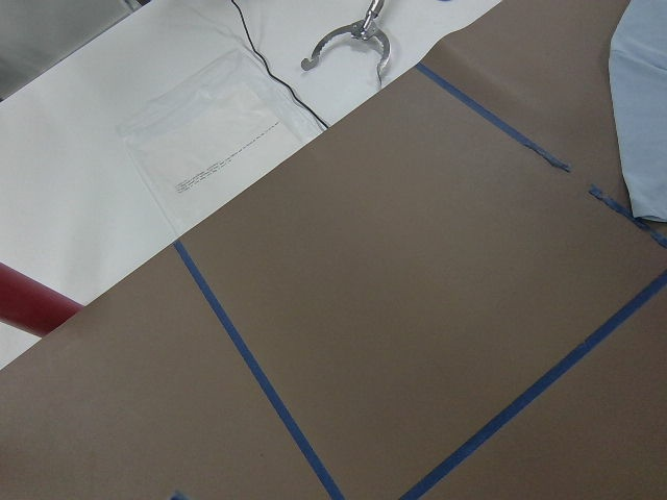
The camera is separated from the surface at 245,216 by 0.611 metres.
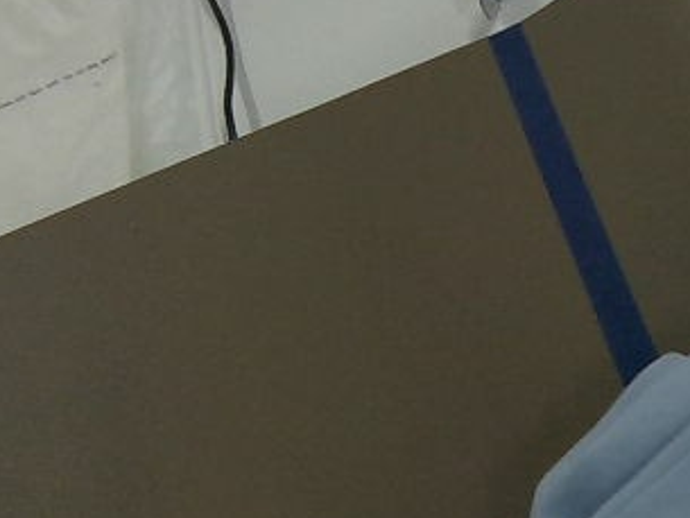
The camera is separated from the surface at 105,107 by 0.497 metres.
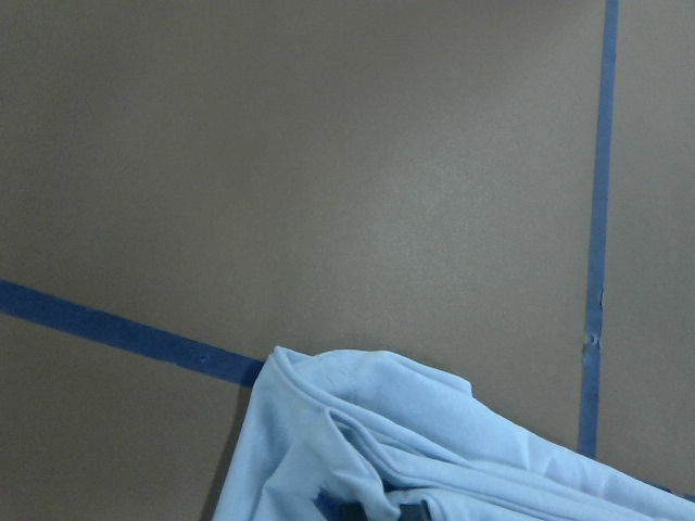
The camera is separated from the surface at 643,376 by 0.241 metres.
